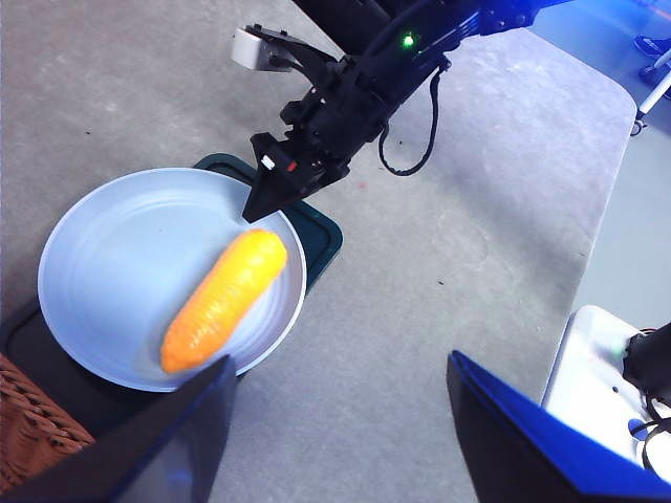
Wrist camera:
Since the wicker basket @ column 38, row 432 won't move, the yellow ridged corn must go to the left in the image to meet it.
If the robot picked up the plate @ column 127, row 256, it would carry it to the yellow ridged corn by moving it to the right in the frame.
Against the wicker basket @ column 38, row 432, in depth from the camera, the plate @ column 127, row 256 is farther.
